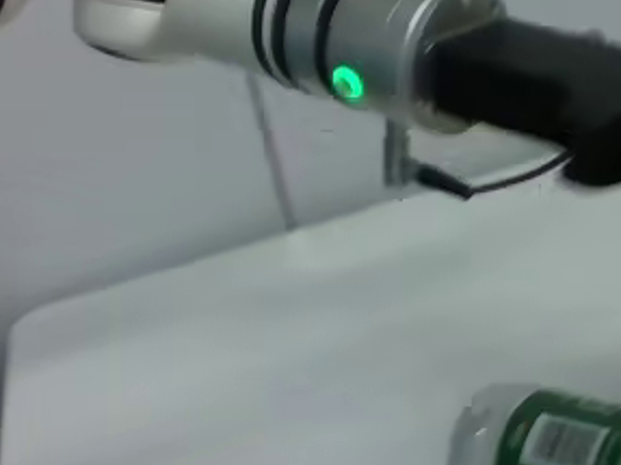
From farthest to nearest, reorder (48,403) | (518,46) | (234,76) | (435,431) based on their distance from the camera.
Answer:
(234,76)
(48,403)
(435,431)
(518,46)

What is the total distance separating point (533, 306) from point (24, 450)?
0.29 metres

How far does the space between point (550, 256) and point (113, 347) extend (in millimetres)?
273

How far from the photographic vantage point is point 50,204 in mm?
887

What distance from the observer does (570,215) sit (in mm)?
836

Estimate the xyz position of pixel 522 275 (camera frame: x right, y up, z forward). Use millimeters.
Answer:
(126, -26, 770)

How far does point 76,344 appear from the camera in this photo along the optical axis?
83.1 centimetres

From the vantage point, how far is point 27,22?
0.85m

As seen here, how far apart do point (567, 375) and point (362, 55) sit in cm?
23.4

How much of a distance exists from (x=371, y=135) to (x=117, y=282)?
20.4 cm

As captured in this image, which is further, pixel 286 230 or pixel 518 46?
pixel 286 230

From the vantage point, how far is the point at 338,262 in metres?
0.85

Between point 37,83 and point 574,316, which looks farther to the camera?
point 37,83

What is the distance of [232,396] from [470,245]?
0.20 m

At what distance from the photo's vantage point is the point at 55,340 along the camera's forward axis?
0.85 m

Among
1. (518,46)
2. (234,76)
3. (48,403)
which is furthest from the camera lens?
(234,76)

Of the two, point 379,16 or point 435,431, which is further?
point 435,431

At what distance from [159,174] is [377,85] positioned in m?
0.42

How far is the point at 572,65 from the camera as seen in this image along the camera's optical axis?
1.474 ft

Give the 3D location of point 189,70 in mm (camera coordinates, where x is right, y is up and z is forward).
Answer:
(-80, 108, 883)

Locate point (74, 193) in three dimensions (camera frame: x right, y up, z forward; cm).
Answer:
(-15.6, 2.6, 88.8)

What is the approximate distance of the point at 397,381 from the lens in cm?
68.7

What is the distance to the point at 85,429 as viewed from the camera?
723 mm
